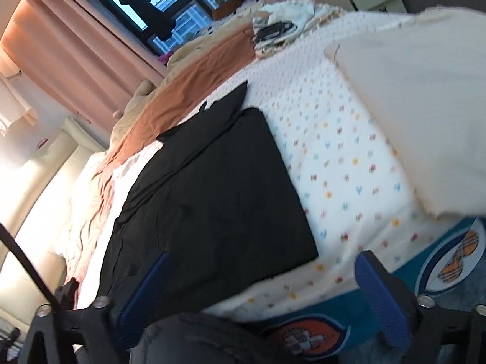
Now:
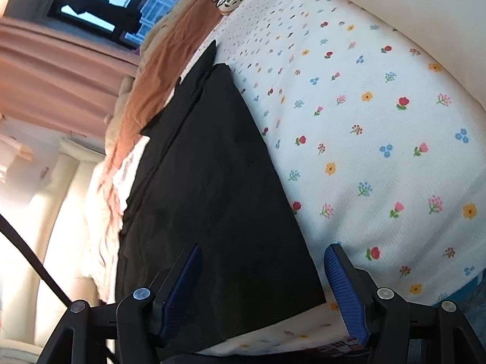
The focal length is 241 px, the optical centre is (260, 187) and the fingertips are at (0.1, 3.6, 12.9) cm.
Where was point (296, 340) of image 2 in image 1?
[286, 299]
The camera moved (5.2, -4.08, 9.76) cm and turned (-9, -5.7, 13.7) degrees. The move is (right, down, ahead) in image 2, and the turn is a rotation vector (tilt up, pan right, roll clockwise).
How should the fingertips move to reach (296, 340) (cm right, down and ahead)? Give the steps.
In image 1: (286, 299)
Lens distortion: too large to triangulate
Depth ≈ 13.5 cm
Right of the camera ≈ 2.4 cm
Down from the camera ≈ 10.1 cm
From the fingertips = (right, down, depth) − fingertips = (2.4, 10.1, 13.5) − (0.1, 3.6, 12.9) = (2.3, 6.5, 0.6) cm
Between the fingers? no
